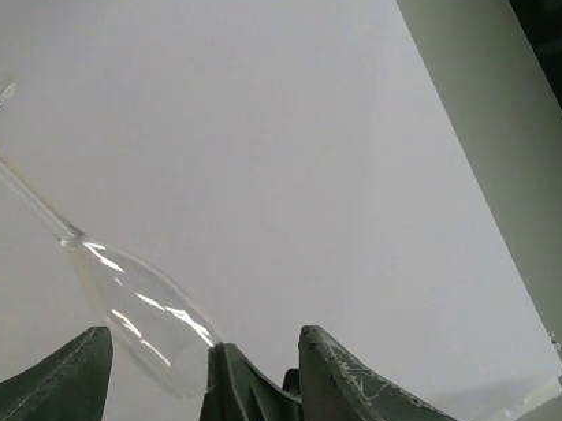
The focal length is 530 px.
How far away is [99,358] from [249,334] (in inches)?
23.21

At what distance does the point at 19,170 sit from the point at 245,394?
473 millimetres

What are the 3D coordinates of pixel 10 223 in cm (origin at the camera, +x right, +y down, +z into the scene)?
(-34.3, 1.6, 64.6)

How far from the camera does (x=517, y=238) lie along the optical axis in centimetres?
218.1

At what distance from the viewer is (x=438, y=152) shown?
750 millimetres

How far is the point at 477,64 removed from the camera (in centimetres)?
215.7

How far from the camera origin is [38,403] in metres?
0.084

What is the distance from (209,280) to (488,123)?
1.775m

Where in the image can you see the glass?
[133,312]

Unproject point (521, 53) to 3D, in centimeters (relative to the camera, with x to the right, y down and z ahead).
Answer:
(93.4, -60.7, 219.9)

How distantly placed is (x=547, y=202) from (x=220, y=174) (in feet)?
6.218

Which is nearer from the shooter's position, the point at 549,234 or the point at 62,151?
the point at 62,151

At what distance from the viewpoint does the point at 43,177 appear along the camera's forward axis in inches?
25.72

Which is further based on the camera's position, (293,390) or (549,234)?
(549,234)

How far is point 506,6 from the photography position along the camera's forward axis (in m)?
2.186

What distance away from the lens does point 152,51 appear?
68.1 centimetres

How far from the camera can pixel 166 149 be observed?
0.683 meters

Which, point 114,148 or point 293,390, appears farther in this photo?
point 114,148
